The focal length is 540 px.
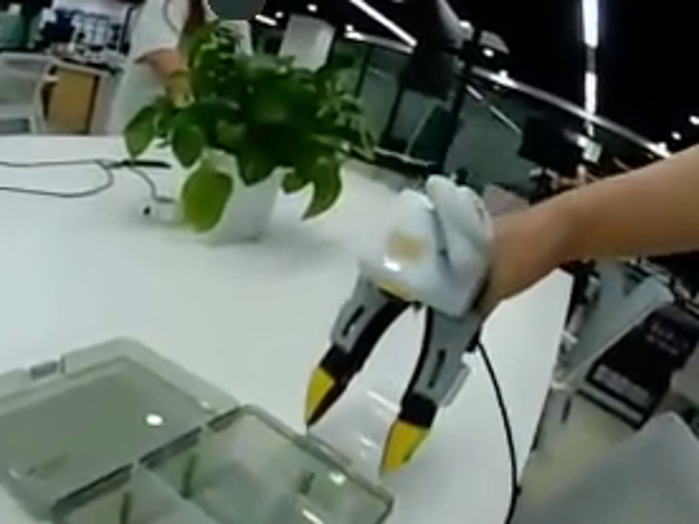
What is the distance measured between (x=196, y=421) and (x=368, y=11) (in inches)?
220.87

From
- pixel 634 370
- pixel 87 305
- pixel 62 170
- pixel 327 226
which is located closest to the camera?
pixel 87 305

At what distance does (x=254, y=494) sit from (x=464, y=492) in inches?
7.26

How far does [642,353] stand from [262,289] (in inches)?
102.37

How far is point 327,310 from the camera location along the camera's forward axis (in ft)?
2.14

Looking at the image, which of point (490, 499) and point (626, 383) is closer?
point (490, 499)

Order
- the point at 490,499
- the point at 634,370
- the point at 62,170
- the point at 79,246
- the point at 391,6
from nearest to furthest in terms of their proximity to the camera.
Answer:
1. the point at 490,499
2. the point at 79,246
3. the point at 62,170
4. the point at 634,370
5. the point at 391,6

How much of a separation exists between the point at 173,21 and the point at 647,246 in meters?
1.55

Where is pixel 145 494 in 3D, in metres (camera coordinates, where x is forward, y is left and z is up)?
(0.251, 0.107, -0.125)

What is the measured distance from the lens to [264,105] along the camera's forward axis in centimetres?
68.2

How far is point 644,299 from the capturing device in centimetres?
135.2

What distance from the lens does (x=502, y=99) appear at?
17.029 feet

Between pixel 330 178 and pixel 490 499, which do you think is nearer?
pixel 490 499

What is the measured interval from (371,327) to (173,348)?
0.603 ft

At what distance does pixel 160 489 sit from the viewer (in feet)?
0.81

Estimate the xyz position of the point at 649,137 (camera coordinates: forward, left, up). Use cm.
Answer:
(490.1, -320.6, 138.6)

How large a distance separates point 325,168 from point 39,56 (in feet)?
7.95

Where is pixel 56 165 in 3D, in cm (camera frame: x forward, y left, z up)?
(88.7, 53.6, 19.9)

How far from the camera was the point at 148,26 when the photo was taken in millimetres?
1499

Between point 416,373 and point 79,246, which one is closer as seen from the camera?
point 416,373

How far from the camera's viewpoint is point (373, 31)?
527.9 centimetres

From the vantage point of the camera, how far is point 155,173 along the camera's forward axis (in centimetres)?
101.3

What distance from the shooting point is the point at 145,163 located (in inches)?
41.30
